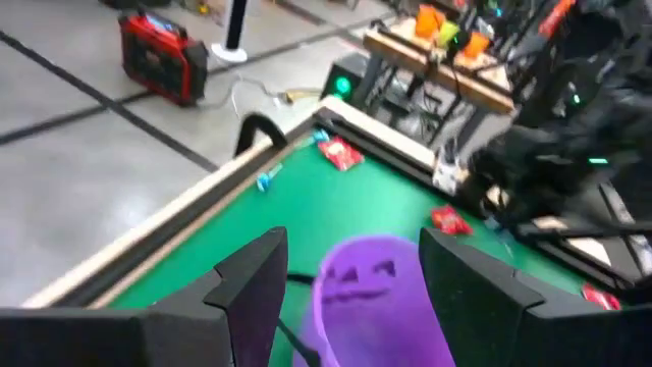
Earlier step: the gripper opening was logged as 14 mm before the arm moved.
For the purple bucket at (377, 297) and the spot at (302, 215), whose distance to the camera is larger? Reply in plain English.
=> It's the spot at (302, 215).
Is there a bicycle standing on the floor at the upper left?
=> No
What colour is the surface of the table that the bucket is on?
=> Green
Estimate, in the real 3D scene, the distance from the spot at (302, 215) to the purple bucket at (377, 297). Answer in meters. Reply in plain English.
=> The distance is about 0.186 m.
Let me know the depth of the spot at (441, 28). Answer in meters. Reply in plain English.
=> Roughly 1.936 m from the viewpoint.
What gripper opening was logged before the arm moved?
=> 14 mm
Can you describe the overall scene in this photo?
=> A gripper's dark jaws are in the foreground above a table, with an open bucket between them and a few small red packets lying on the tabletop. Blurry dark equipment is on the right, and behind it is a workbench with brightly coloured items on top. A concrete-looking floor with dark lines fills the upper left.
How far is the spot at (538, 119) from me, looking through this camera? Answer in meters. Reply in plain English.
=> 0.572 m, roughly.
